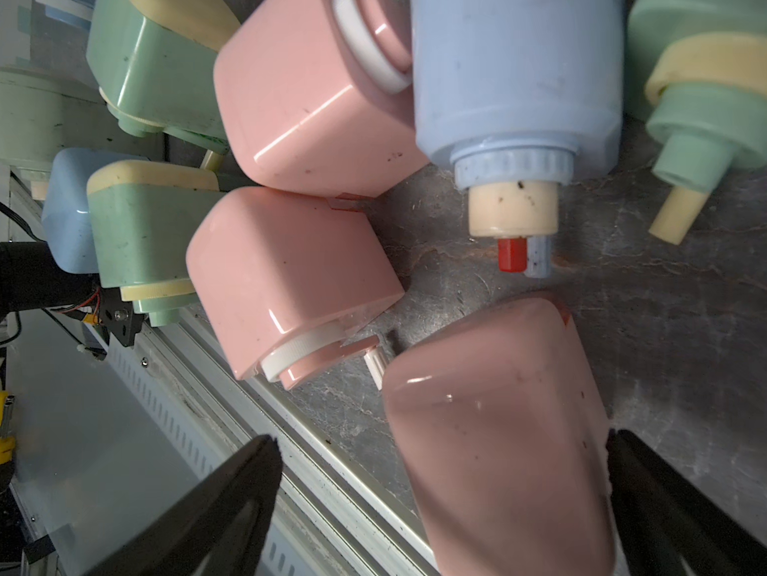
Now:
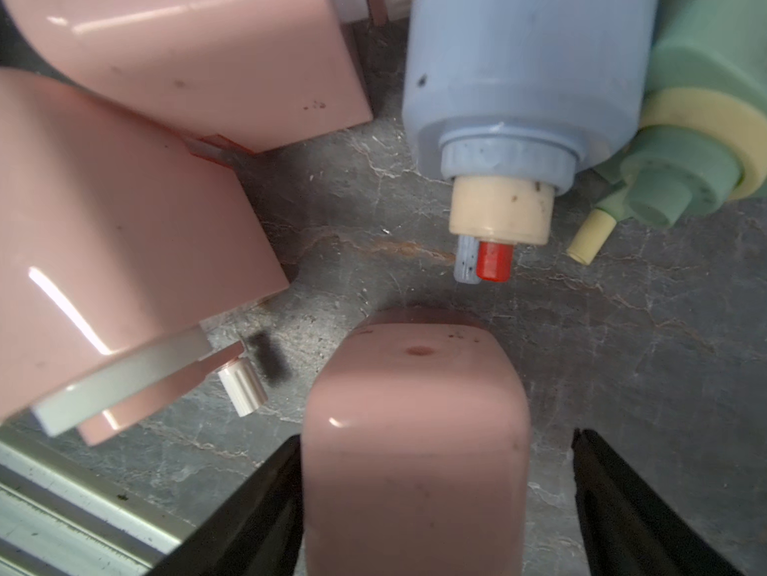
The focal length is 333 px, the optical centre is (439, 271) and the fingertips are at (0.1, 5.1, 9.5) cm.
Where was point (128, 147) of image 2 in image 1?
[292, 214]
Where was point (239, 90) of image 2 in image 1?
[340, 163]
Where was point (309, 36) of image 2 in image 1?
[364, 118]
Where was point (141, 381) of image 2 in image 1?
[302, 351]
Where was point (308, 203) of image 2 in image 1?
[413, 227]
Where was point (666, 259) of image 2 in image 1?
out of view
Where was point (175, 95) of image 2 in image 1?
[310, 178]
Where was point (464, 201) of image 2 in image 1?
[472, 208]
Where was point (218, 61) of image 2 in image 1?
[320, 152]
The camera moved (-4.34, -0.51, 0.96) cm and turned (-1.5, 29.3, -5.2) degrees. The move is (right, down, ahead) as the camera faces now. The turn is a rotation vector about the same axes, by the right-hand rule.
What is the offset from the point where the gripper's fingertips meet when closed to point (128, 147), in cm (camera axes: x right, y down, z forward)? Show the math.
In image 1: (292, 214)
Lens distortion: small
With the camera's turn undone = (292, 214) rotated by (1.5, -29.3, 5.2) degrees = (5, 142)
Parallax in x = 5 - 128 = -123 px
Pixels from centre = 5 - 439 = -434 px
Depth = (focal length * move right - pixels from centre * move ahead) / parallax = (333 * (-4.34) - (-434) * 0.96) / (-123) = (-1445.22 - (-416.64)) / (-123) = -1028.58 / (-123) = 8.4 cm
Right of the camera ≈ -7.8 cm
Down from the camera ≈ -2.9 cm
Offset = (right, down, depth) - fingertips = (-7.8, -2.9, 8.4) - (0.1, 5.1, 9.5) = (-7.9, -8.0, -1.1) cm
Between the fingers? no
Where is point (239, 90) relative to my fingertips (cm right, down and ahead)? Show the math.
In image 1: (340, 163)
Lens distortion: small
With the camera's turn undone = (340, 163) rotated by (1.5, -29.3, 5.2) degrees = (111, 90)
Parallax in x = 111 - 239 = -128 px
Pixels from centre = 111 - 439 = -328 px
Depth = (focal length * move right - pixels from centre * move ahead) / parallax = (333 * (-4.34) - (-328) * 0.96) / (-128) = (-1445.22 - (-314.88)) / (-128) = -1130.34 / (-128) = 8.8 cm
Right of the camera ≈ -5.3 cm
Down from the camera ≈ -4.4 cm
Offset = (right, down, depth) - fingertips = (-5.3, -4.4, 8.8) - (0.1, 5.1, 9.5) = (-5.4, -9.5, -0.7) cm
Between the fingers? no
